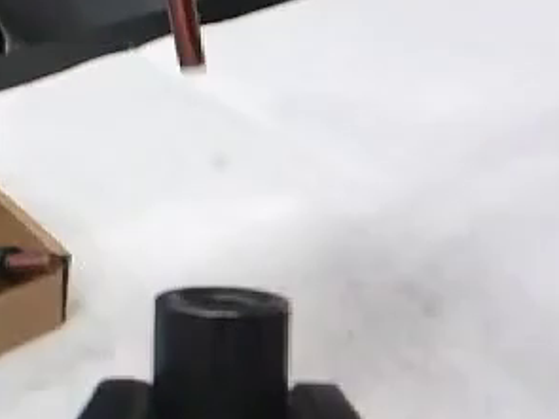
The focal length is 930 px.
[request] Find the distance between the copper-coloured bolt near 179,6 and the camera. [mm]
[reply] About 289 millimetres
[request] How far does the black sleeve near 220,336 lie from the point of view of this shot, in mm?
[reply] About 107 millimetres
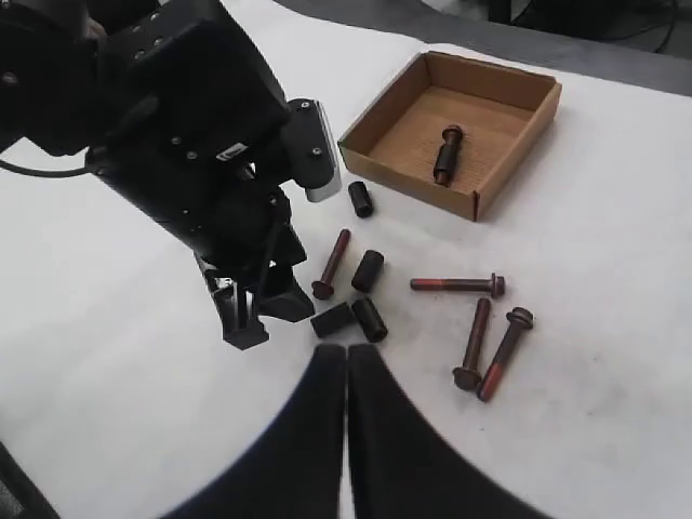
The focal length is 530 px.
[request] Find the distance between the cardboard box near 406,180 and the camera. [mm]
[reply] About 477 millimetres
[request] How far does the spot at 322,130 lie from the point of view of this shot, in mm?
[reply] About 301 millimetres
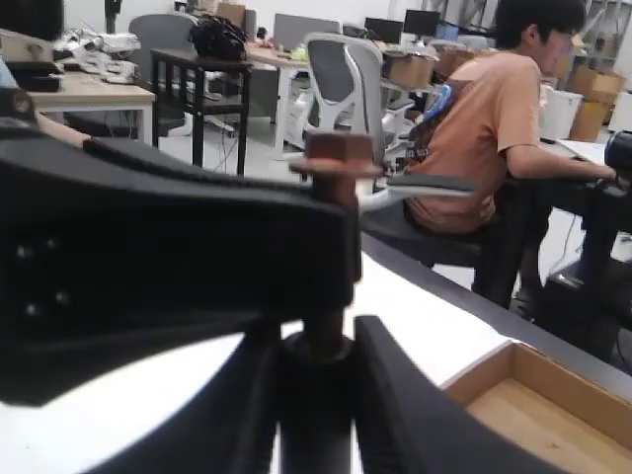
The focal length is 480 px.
[request] Find the distance between the office chair near 341,74 and the camera. [mm]
[reply] About 2566 millimetres
[request] How far does the spot at 600,450 lie from the point of view of this shot, in mm?
[reply] About 429 millimetres
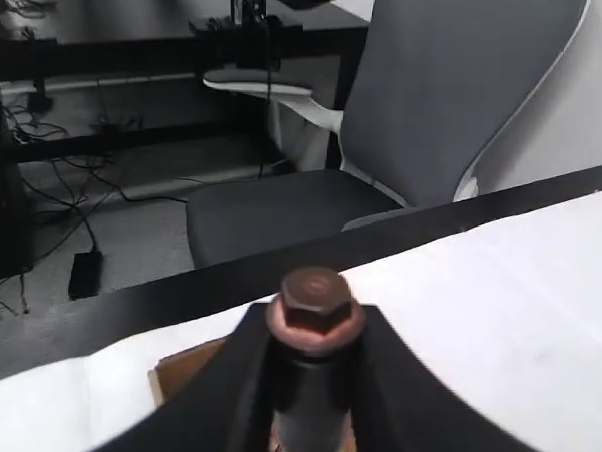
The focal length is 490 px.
[request] Find the distance between the bolt near 315,308 and the camera. [mm]
[reply] About 100 millimetres
[request] How far does the spot at 147,66 lie from the point of view of this shot, in mm?
[reply] About 1065 millimetres
